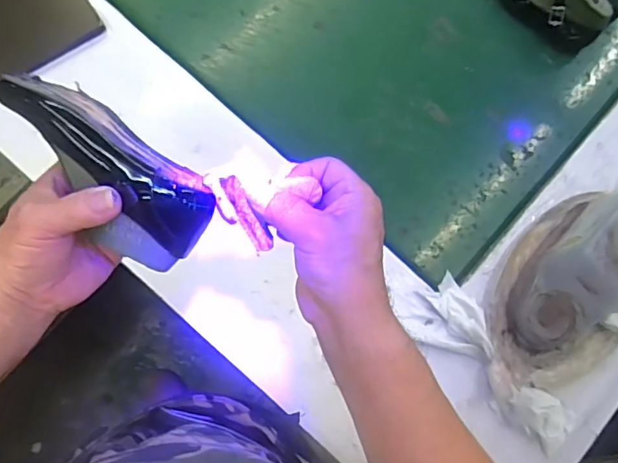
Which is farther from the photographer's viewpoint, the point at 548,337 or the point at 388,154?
the point at 388,154

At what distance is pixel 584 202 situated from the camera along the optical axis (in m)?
0.692

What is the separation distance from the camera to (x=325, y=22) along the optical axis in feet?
2.618

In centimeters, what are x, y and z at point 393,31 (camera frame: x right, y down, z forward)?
(12.6, -29.8, 79.3)

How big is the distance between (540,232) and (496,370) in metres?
0.200

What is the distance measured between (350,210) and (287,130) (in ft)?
1.526

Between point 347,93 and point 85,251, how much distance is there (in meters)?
0.501

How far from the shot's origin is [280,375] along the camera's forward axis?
63.4 centimetres

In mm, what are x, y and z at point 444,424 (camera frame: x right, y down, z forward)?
(90, 129, 334)

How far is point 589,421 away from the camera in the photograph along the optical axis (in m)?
0.636

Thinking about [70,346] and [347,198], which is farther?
[70,346]

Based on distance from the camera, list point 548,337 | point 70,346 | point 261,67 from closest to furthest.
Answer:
point 548,337, point 261,67, point 70,346

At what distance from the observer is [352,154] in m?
0.788

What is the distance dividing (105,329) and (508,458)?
1.068m

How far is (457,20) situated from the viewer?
81.9 cm

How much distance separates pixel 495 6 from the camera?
0.846 meters

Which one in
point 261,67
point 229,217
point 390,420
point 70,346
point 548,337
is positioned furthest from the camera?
point 70,346

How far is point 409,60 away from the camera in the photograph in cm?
79.1

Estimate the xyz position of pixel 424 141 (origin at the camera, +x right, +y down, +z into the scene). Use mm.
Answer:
(174, -134, 791)

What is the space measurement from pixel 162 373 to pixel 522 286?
980mm

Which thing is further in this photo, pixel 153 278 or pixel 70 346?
pixel 70 346

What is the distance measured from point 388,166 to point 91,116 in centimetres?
51.2

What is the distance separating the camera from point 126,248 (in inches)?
14.76
